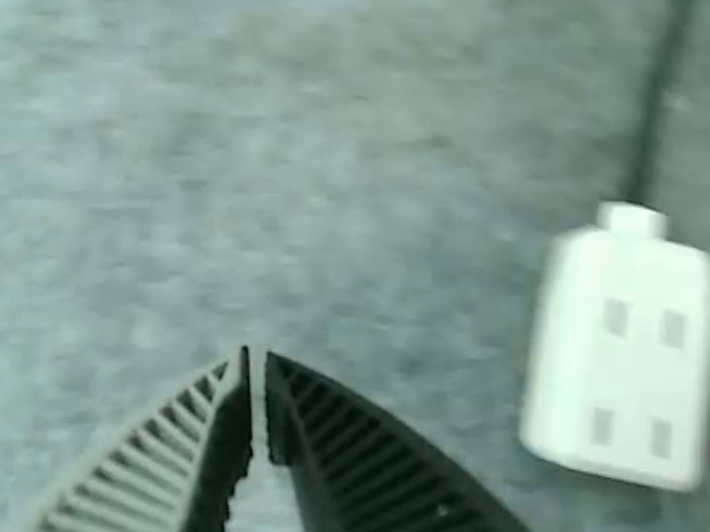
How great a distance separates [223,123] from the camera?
6.71 inches

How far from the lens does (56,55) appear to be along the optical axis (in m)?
0.172

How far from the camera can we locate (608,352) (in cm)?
14.5

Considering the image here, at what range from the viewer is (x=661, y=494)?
161mm

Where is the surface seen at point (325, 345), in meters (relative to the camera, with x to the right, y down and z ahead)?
(-0.007, 0.018, 0.165)

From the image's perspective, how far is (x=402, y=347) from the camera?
16.5cm

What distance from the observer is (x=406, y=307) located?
6.52 inches

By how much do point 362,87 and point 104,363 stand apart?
88 millimetres

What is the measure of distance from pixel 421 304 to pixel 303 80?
60 millimetres

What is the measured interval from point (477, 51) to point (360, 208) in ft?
0.156

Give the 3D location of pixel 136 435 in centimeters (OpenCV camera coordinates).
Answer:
(-3.0, 2.3, 10.0)

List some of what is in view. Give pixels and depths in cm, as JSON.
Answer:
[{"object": "outlet block", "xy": [621, 355], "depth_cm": 14.5}]

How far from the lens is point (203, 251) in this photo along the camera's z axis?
16.7 cm

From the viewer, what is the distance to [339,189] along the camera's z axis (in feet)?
0.553

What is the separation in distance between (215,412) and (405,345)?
6.7cm
